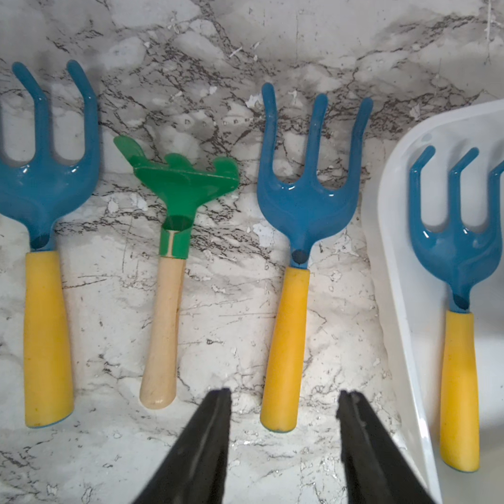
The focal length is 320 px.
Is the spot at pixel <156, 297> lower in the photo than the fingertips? no
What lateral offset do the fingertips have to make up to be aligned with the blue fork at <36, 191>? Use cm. 16.2 centimeters to the left
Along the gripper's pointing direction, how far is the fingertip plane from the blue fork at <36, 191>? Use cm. 13.3 centimeters
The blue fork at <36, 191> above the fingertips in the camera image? yes
